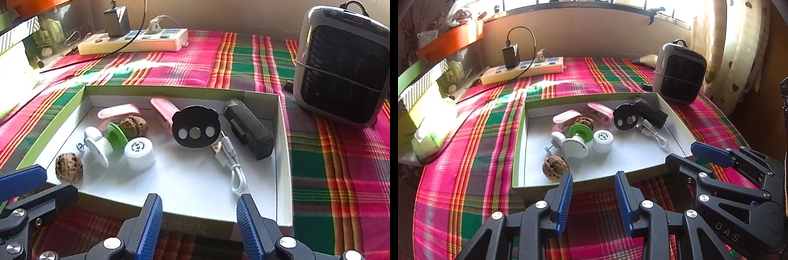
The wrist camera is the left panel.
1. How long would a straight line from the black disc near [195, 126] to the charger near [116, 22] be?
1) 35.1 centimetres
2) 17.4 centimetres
1) 35.1 centimetres
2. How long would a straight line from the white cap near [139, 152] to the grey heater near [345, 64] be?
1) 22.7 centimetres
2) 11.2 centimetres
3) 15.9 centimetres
1) 22.7 centimetres
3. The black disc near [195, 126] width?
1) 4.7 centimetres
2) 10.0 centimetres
1) 4.7 centimetres
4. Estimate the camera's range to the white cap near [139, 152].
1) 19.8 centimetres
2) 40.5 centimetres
1) 19.8 centimetres
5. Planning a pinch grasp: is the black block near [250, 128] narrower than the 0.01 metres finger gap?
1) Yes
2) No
2) No
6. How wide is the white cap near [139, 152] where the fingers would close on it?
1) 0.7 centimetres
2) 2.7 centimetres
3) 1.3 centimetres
2) 2.7 centimetres
